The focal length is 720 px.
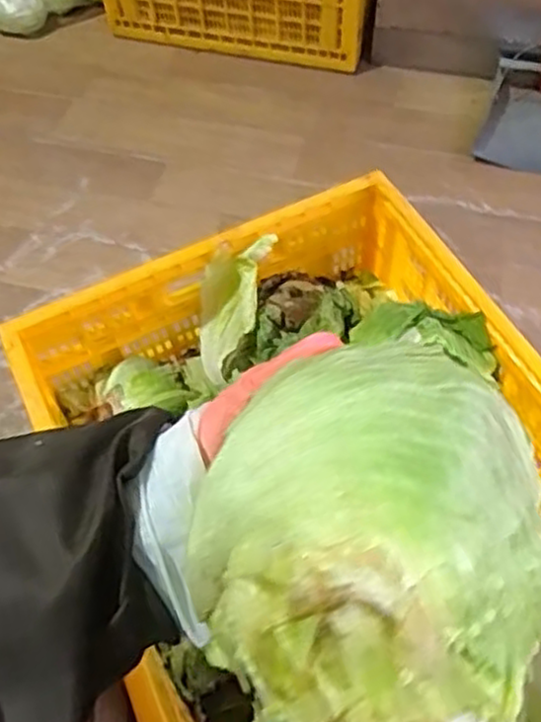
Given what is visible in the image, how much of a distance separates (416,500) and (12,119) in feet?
5.077

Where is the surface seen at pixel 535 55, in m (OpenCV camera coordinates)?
(0.517, -0.594, 1.317)

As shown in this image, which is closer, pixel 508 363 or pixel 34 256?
pixel 508 363

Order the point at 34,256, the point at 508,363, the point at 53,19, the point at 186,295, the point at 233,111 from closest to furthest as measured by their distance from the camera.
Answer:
the point at 508,363
the point at 186,295
the point at 34,256
the point at 233,111
the point at 53,19

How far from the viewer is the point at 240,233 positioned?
0.646 m

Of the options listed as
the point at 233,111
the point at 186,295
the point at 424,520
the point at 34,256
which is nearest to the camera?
the point at 424,520

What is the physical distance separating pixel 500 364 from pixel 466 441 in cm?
41.2

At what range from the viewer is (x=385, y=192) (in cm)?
65.7

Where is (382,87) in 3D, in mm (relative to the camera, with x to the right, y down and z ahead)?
(232, -567, 1418)

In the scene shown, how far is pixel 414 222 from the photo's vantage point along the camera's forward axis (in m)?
0.649

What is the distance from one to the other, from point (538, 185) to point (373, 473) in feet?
3.947

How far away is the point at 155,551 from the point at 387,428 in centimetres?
12.7

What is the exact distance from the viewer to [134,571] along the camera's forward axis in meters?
0.297

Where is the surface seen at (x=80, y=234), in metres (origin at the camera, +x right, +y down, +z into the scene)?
(-0.351, -0.237, 1.320)

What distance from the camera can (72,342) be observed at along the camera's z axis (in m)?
0.669

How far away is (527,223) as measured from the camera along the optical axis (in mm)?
1219

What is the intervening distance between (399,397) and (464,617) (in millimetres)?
61

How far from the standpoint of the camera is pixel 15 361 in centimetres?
61.8

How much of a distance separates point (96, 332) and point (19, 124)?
103.0 cm

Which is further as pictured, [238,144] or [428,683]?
[238,144]

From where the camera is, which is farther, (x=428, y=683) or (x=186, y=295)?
(x=186, y=295)

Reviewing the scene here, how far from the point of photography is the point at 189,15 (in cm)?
150.6

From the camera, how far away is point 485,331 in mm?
603
